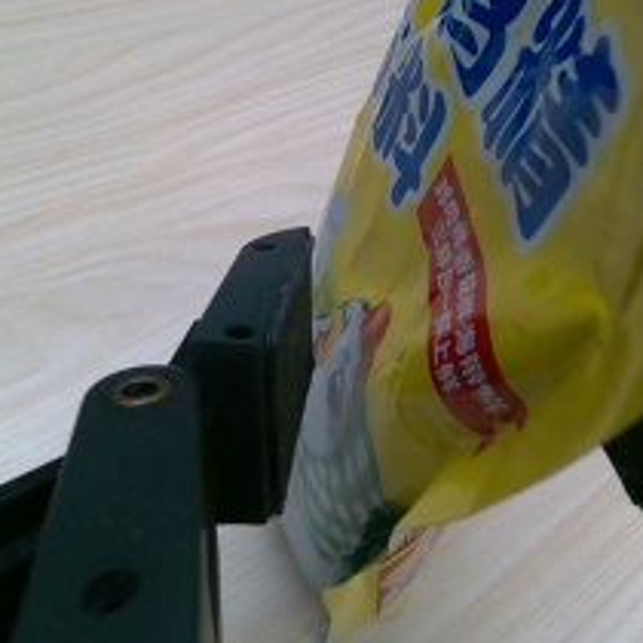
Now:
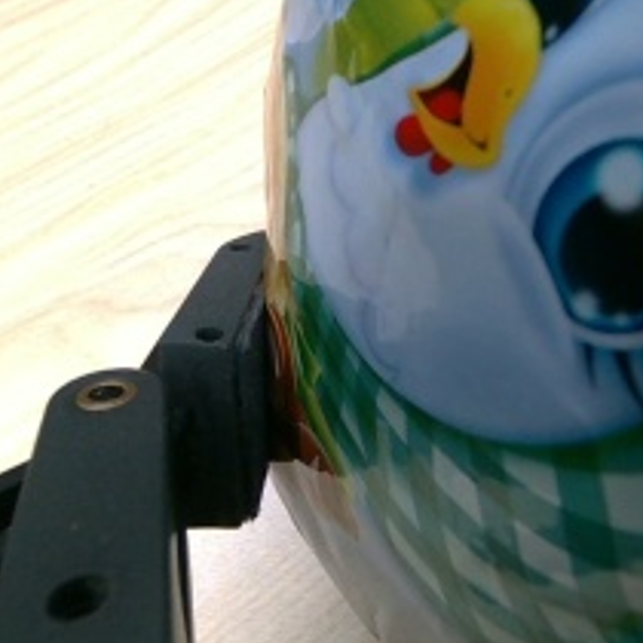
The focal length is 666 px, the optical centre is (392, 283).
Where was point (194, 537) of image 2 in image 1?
hidden
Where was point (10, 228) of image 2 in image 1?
out of view
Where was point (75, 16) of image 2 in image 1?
[39, 41]
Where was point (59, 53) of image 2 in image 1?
[21, 72]
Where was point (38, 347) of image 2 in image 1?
out of view
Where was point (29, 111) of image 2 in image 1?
out of view
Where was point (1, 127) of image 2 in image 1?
out of view
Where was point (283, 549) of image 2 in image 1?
hidden
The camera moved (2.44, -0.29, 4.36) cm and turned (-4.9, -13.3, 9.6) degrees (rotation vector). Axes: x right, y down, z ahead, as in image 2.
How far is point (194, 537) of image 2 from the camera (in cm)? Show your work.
In image 1: hidden, so can't triangulate
Estimated depth ≈ 14.5 cm
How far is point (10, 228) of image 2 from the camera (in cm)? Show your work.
In image 1: out of view, so can't triangulate
Estimated depth ≈ 20.1 cm
